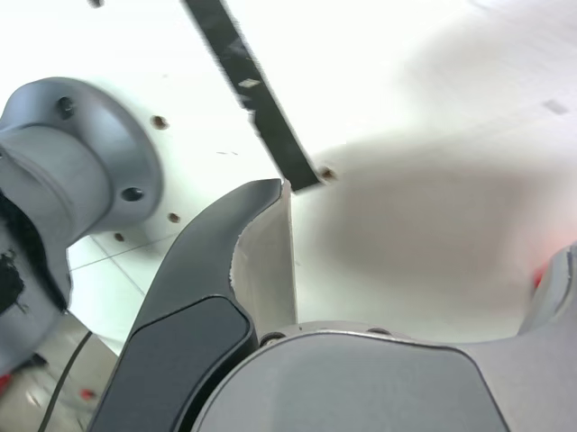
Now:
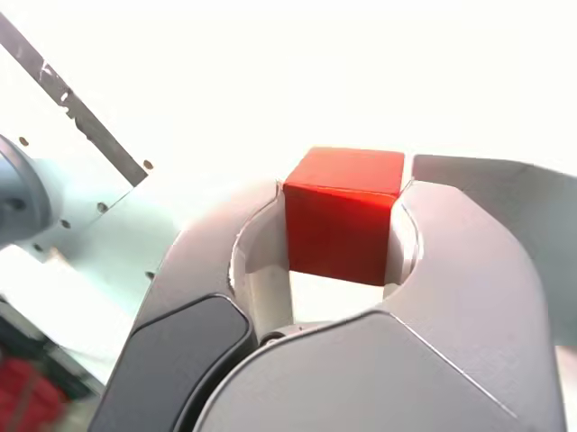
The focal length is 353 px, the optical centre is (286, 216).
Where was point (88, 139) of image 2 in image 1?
[261, 136]
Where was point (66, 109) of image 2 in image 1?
[246, 98]
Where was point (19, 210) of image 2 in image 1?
[132, 200]
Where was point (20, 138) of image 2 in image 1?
[154, 117]
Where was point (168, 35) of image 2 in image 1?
[434, 45]
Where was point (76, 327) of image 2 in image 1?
[131, 320]
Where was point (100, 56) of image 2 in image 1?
[327, 48]
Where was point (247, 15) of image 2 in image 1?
[549, 46]
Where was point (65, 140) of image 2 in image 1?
[222, 131]
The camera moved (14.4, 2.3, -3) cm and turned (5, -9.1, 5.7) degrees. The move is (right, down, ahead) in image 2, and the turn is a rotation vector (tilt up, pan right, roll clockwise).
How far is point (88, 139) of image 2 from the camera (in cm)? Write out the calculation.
Same point in image 1: (261, 136)
Lens distortion: small
Corrected for the turn = (261, 136) rotated by (-5, 9.1, -5.7) degrees = (311, 168)
Shift in x = 311 - 88 = 223 px
Pixels from centre = 311 - 286 = 25 px
Depth = (focal length · move right - pixels from centre · move ahead) / shift = (353 · 14.4 - 25 · (-3)) / 223 = (5083.2 - (-75)) / 223 = 5158.2 / 223 = 23.1 cm
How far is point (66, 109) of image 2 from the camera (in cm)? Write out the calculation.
Same point in image 1: (246, 98)
Lens distortion: small
Corrected for the turn = (246, 98) rotated by (-5, 9.1, -5.7) degrees = (293, 134)
Shift in x = 293 - 66 = 227 px
Pixels from centre = 293 - 286 = 7 px
Depth = (focal length · move right - pixels from centre · move ahead) / shift = (353 · 14.4 - 7 · (-3)) / 227 = (5083.2 - (-21)) / 227 = 5104.2 / 227 = 22.5 cm
